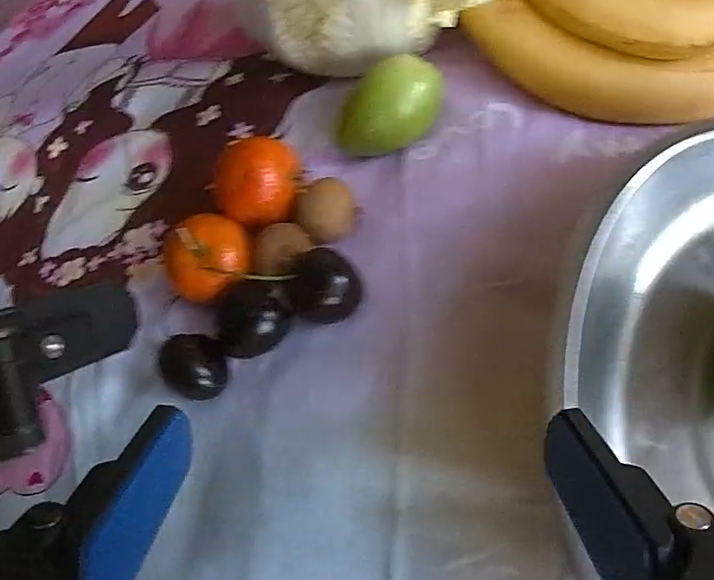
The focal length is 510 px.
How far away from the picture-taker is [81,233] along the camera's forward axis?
0.243 metres

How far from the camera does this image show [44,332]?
0.317 ft

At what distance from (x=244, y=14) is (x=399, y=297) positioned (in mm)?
159

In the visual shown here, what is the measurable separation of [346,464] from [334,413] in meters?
0.019

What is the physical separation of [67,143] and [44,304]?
0.224 meters

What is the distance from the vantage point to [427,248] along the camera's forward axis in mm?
198

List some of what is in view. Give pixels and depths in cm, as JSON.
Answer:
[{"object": "round shiny metal tray", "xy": [641, 217], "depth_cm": 16.4}]

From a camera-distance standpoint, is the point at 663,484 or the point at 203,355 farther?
the point at 203,355

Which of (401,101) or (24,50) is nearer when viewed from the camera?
(401,101)

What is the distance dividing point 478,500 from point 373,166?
147 millimetres

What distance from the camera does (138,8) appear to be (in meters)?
0.345

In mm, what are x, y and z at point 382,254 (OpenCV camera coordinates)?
(10, -14, 201)

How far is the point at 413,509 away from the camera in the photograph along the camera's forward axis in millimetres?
155

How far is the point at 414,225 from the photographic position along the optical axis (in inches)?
8.02

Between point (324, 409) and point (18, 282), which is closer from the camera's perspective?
point (324, 409)

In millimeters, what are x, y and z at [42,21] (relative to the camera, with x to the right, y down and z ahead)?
(-318, -266, 382)

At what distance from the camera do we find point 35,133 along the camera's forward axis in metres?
0.281

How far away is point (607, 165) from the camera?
0.658 feet
